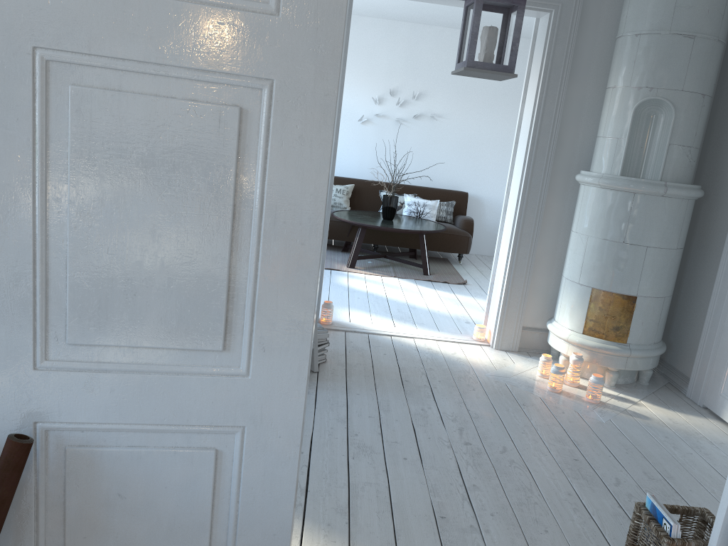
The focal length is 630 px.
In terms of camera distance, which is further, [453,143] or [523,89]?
[453,143]

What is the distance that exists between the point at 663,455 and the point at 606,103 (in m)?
2.18

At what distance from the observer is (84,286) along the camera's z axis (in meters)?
1.22

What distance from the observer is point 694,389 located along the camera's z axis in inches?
160

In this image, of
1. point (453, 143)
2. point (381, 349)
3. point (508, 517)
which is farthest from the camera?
point (453, 143)

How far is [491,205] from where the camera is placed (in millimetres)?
8412

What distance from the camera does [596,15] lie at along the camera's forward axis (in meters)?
4.14

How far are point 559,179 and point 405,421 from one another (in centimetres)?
216

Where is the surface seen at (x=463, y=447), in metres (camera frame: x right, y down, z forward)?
(0.48, 0.79, 3.05)

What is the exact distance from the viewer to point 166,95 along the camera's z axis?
3.84 feet

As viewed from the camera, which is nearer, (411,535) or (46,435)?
(46,435)

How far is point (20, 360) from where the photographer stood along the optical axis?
4.04ft

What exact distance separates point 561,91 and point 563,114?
16 centimetres

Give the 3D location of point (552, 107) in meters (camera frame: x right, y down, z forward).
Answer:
(1.26, -1.18, 4.21)

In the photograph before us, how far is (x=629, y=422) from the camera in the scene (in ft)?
11.8

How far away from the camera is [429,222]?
7.29 metres

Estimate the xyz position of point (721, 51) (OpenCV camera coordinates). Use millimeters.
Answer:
(2125, -1386, 3749)

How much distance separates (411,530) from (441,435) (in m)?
0.84

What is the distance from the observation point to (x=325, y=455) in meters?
2.82

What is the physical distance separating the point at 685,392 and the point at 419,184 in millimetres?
4828

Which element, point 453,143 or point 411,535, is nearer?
point 411,535

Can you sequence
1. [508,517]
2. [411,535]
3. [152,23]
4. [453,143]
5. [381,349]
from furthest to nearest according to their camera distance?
[453,143] > [381,349] > [508,517] > [411,535] > [152,23]

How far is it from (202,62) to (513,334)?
377cm
